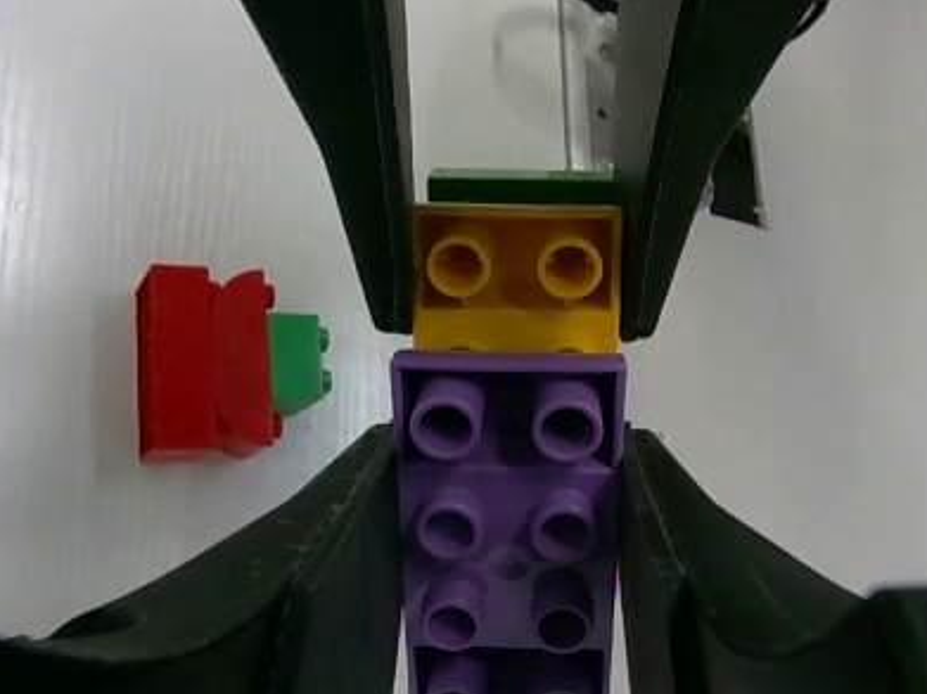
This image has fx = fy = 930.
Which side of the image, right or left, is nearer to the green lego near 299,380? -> Left.
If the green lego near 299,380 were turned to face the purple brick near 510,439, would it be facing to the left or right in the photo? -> Right.
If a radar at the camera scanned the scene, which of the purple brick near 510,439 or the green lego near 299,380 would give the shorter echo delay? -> The purple brick.
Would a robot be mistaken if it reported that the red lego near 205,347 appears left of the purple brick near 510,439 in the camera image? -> No.
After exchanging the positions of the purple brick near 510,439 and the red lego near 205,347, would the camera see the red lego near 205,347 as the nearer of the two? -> Yes.
